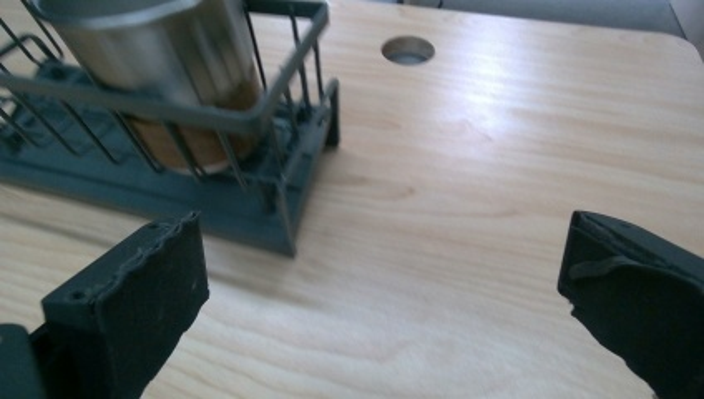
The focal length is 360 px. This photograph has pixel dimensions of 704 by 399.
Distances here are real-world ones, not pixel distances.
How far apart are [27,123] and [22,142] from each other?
17 millimetres

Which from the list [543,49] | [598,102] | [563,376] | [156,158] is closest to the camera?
[563,376]

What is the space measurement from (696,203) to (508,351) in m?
0.16

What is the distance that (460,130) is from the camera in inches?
10.48

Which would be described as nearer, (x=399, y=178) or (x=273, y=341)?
(x=273, y=341)

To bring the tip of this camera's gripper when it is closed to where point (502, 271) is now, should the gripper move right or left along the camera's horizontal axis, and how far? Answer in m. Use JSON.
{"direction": "right", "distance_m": 0.075}

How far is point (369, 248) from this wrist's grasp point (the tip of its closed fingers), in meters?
0.10

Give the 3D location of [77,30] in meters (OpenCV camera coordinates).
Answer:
(-0.104, -0.065, 0.137)

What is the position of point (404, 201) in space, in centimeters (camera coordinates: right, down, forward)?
(3.4, 0.1, 22.9)

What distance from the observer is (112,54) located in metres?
0.14

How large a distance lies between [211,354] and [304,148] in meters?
0.12

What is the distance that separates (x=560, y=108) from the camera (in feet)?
0.91

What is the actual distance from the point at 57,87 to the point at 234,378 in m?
0.16

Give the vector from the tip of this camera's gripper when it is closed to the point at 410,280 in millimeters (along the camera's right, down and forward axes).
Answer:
(24, 36, 86)

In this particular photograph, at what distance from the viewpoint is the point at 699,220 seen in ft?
0.70

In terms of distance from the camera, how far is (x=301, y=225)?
222mm

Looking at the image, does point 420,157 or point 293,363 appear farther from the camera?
point 420,157

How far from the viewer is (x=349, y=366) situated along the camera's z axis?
0.17m

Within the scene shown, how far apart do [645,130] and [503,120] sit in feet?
0.33

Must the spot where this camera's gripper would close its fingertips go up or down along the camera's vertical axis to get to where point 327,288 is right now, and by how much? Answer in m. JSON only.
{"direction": "down", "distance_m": 0.040}

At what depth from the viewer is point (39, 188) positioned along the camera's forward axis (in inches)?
9.63

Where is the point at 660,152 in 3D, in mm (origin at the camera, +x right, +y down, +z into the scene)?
(214, -33, 247)

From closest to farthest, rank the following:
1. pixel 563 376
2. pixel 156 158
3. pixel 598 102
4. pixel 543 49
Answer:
pixel 563 376 → pixel 156 158 → pixel 598 102 → pixel 543 49

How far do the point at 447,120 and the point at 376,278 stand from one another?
140mm

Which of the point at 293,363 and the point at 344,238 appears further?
the point at 344,238

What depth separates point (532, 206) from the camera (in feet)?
0.73

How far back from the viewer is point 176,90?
15.7cm
